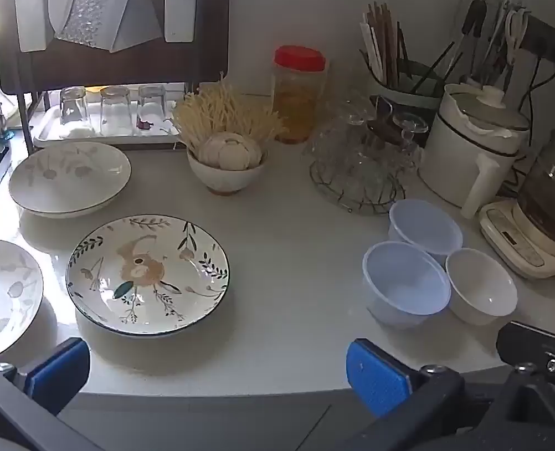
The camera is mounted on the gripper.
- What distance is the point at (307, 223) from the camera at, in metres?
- about 0.604 metres
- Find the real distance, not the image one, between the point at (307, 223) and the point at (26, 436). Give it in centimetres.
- about 55.5 centimetres
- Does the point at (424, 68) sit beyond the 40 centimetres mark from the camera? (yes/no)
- yes
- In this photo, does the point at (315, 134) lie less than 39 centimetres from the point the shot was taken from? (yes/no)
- no
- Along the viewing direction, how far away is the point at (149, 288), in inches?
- about 17.7 inches
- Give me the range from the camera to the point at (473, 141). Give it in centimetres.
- about 64.0 centimetres
